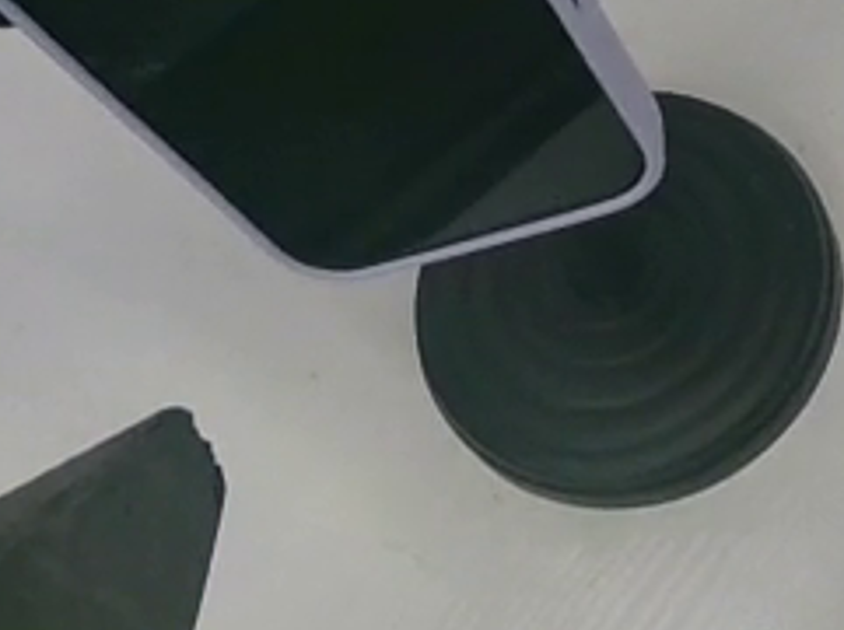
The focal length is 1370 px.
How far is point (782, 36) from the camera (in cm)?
38.0
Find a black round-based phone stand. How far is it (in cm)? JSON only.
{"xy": [621, 358], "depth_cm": 33.9}
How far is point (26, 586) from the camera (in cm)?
10.2
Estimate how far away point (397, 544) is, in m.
0.351
